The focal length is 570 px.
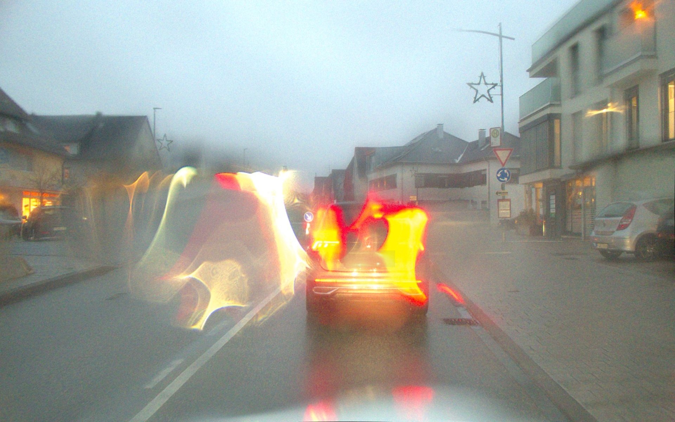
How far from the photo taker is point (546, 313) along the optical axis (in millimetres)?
8147

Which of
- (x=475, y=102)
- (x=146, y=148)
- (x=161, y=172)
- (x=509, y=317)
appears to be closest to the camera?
(x=509, y=317)

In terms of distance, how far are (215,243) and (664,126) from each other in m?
17.7

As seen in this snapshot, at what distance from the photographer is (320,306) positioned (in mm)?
7619

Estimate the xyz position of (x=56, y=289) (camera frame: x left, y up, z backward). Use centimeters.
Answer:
(530, -145, -1051)

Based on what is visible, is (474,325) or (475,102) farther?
(475,102)

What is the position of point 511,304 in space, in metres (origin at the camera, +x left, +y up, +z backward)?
(-2.71, -1.49, -9.13)

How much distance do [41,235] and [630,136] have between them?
951 inches

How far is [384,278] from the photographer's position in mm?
7573

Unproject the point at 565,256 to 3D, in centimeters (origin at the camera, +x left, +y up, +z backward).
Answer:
(-616, -129, -1576)

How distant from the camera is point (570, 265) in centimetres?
1352

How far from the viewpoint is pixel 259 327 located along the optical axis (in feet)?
24.8

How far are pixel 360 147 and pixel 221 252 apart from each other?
12194mm

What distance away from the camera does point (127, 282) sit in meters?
11.4

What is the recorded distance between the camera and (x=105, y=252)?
17.1 meters

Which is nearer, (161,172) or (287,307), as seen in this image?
(287,307)

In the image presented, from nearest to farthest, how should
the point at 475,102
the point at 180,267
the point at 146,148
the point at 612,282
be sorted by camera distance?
the point at 612,282 < the point at 180,267 < the point at 475,102 < the point at 146,148

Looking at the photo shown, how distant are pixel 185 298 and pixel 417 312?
13.8ft

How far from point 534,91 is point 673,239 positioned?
1246 centimetres

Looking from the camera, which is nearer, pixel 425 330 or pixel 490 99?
pixel 425 330

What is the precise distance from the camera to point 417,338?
7.07 meters

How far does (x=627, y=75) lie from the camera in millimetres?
21627

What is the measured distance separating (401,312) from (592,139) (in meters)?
21.5
